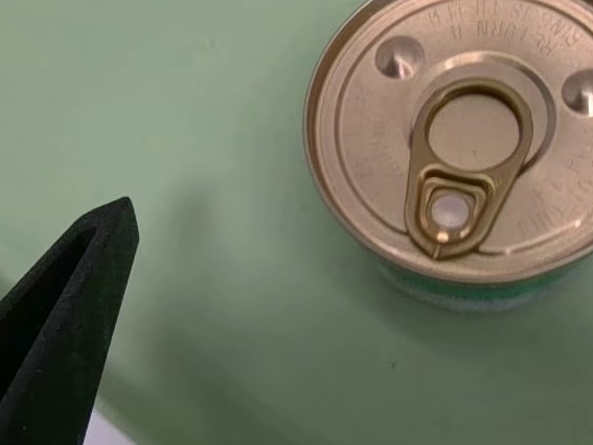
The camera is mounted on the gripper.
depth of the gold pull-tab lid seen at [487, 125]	5.0 inches
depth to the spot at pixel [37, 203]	7.3 inches
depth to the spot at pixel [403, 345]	5.9 inches
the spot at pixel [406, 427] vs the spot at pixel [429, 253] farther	the spot at pixel [406, 427]
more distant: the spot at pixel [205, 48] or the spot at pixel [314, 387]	the spot at pixel [205, 48]
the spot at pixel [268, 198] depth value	6.7 inches
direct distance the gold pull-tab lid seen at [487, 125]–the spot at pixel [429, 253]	1.1 inches
